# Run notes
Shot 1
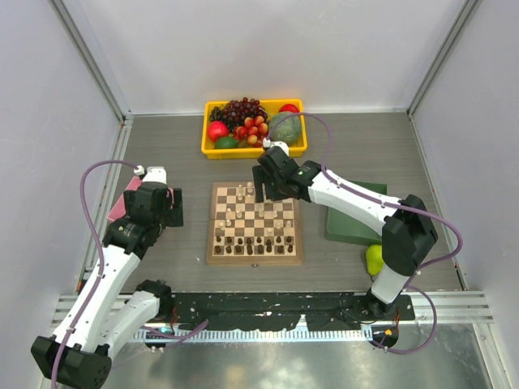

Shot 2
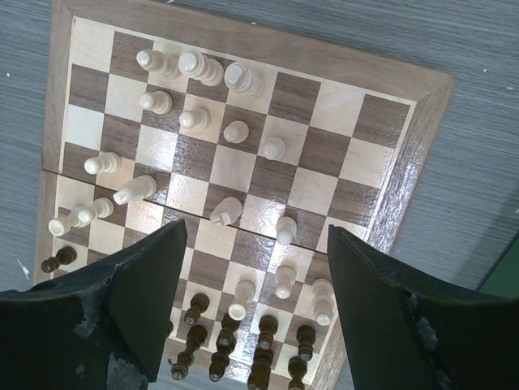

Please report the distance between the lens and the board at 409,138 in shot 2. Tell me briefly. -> 8.4 inches from the camera.
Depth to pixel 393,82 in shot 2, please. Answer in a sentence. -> I'd say 8.2 inches.
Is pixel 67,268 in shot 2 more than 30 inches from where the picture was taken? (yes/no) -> no
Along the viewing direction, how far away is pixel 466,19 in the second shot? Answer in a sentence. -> The camera is 8.4 inches from pixel 466,19 in the second shot.
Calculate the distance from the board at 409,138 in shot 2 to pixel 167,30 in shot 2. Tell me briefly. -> Roughly 7.2 inches.
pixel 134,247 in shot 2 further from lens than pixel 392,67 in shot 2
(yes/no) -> no
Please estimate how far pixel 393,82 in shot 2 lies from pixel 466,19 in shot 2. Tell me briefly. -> Somewhere around 2.8 inches.
